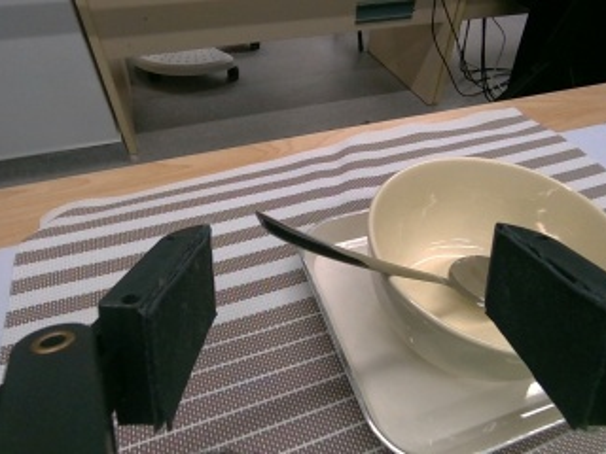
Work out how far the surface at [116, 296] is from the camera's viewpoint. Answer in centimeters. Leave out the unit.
6.9
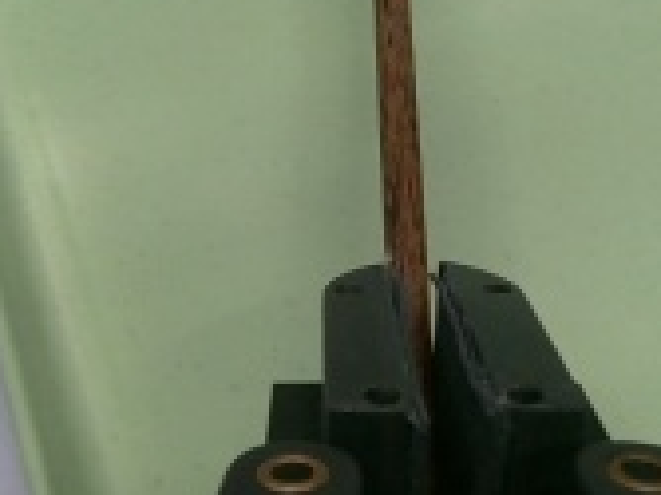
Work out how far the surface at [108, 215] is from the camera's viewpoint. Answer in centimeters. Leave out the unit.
16.0
